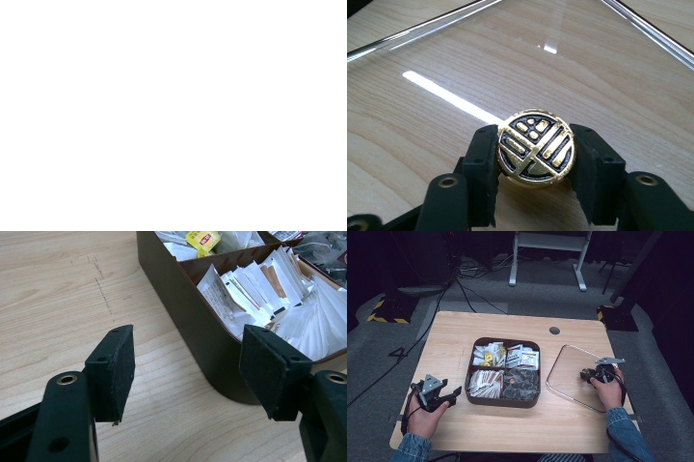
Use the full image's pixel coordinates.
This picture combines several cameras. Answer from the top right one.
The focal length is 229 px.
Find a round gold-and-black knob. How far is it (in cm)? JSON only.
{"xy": [536, 152], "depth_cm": 8.6}
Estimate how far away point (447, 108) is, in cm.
13.6
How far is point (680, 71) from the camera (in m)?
0.142
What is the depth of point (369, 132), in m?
0.131
